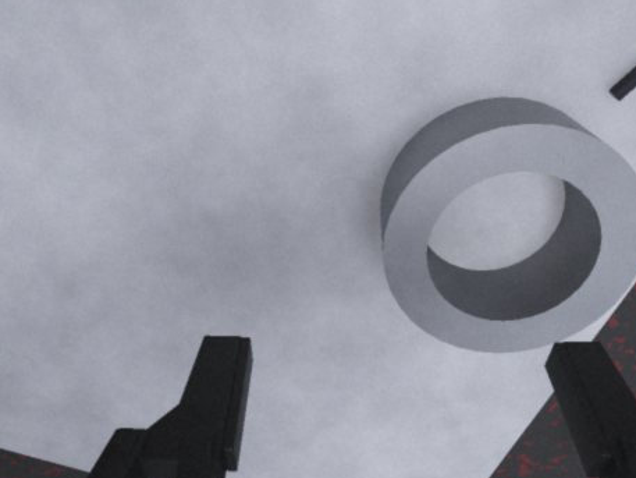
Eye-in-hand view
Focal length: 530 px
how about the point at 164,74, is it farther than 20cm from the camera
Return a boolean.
True
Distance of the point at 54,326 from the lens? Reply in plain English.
It's 33.8cm away.
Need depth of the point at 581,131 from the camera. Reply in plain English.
I'd say 21.0cm.
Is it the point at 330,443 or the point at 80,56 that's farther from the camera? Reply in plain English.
Probably the point at 330,443.
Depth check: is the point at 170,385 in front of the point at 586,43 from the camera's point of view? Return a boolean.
False
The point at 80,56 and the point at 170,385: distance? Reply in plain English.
Somewhere around 21.0cm.
